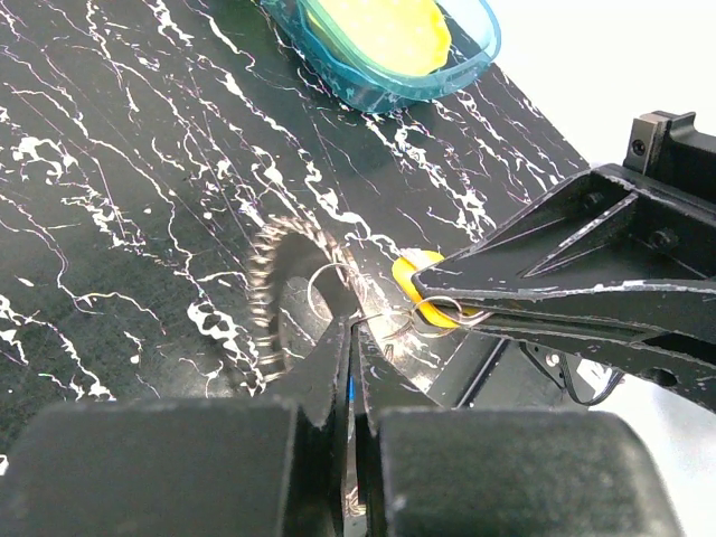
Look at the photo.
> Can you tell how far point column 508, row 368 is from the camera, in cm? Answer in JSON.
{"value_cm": 46.0}
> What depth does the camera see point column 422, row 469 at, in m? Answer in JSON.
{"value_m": 0.031}
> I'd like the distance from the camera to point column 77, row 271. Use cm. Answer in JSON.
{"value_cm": 33.2}
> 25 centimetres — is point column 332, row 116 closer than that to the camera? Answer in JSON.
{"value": false}
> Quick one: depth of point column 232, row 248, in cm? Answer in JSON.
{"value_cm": 38.8}
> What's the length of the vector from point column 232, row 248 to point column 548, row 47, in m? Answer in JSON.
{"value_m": 0.559}
